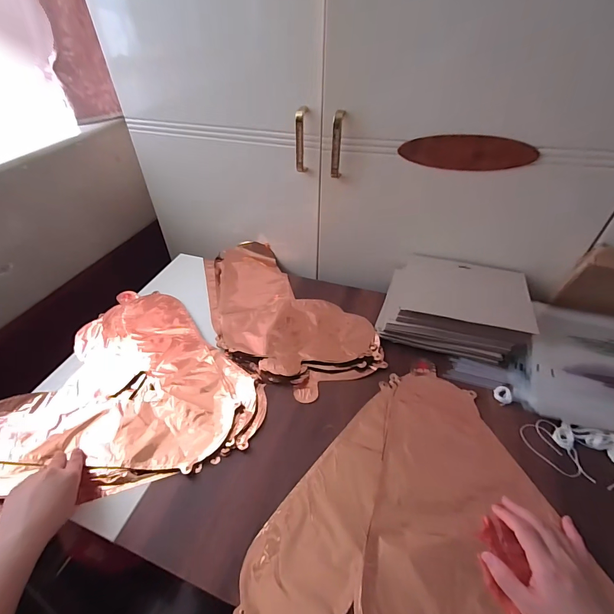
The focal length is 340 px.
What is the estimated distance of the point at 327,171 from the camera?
25.85 inches

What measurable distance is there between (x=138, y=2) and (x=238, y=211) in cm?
124.9

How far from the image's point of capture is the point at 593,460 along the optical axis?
46.4cm

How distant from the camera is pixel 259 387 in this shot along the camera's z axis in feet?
1.765

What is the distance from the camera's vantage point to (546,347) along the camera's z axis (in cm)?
56.5

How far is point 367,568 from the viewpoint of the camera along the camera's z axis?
1.154 ft

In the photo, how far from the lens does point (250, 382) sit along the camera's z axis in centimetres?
53.5

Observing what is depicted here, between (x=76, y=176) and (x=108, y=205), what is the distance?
0.345 feet

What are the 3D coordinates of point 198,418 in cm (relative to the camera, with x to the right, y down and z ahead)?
(-16.6, 17.1, 48.4)

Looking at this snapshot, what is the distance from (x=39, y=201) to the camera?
0.777 meters

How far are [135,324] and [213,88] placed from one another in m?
1.479

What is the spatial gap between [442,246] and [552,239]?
0.552ft

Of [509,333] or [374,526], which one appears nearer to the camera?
[374,526]

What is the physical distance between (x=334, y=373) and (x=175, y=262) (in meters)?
0.501

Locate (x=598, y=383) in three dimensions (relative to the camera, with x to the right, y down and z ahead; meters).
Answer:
(0.407, 0.113, 0.505)

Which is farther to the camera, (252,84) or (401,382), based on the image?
(252,84)

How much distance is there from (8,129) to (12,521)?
1.527 m

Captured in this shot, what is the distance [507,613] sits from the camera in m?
0.332

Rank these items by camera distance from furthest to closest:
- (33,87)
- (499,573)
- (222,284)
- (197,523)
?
(33,87)
(222,284)
(197,523)
(499,573)

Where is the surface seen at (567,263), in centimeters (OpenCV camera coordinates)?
(44.2, -6.7, 63.1)

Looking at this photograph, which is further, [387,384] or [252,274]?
[252,274]

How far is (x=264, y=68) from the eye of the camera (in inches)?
63.89

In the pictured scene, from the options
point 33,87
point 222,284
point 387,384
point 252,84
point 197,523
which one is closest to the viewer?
point 197,523
